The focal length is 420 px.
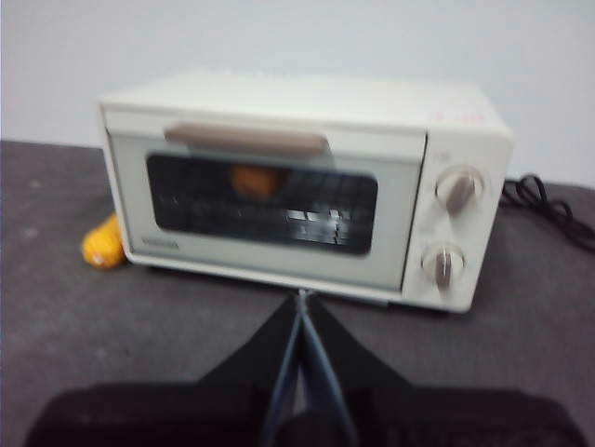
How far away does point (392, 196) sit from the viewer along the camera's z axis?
1.181 feet

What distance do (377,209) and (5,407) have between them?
33.6 centimetres

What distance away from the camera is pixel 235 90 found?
0.422 m

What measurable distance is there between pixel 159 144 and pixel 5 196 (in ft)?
1.371

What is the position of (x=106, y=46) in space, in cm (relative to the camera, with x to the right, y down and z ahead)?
(-36.0, -32.0, 76.5)

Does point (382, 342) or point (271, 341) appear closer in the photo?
point (271, 341)

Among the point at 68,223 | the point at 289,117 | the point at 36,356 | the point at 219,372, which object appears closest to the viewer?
the point at 219,372

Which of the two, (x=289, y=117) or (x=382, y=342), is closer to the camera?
(x=289, y=117)

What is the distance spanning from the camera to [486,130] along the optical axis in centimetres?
32.0

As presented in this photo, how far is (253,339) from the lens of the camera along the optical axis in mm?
97

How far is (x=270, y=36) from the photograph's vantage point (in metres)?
0.712

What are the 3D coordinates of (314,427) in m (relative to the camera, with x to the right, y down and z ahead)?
(0.002, 0.050, 0.102)

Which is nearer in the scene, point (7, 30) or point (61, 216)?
point (61, 216)

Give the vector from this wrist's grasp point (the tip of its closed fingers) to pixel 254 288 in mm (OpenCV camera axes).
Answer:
(-56, 47, 330)

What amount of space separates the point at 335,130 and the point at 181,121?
5.33 inches

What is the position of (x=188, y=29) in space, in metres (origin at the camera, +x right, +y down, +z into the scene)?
(-0.201, -0.333, 0.728)

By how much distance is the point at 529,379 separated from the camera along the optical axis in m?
0.365

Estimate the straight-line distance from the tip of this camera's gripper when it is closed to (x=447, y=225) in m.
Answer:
0.258

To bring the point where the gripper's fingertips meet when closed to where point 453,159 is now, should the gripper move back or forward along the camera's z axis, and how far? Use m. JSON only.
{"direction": "forward", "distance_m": 0.199}

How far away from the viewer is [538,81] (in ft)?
2.250

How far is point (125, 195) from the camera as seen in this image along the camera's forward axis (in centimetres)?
42.2

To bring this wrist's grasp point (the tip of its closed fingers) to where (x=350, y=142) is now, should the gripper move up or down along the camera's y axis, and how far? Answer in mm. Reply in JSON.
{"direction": "up", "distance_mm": 91}

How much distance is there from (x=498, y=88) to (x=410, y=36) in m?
0.172

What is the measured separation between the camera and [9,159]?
78.2 cm

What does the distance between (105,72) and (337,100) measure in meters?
0.585

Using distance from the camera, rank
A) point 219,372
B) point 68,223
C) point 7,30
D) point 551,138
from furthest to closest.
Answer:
1. point 7,30
2. point 551,138
3. point 68,223
4. point 219,372

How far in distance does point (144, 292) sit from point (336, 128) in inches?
10.67
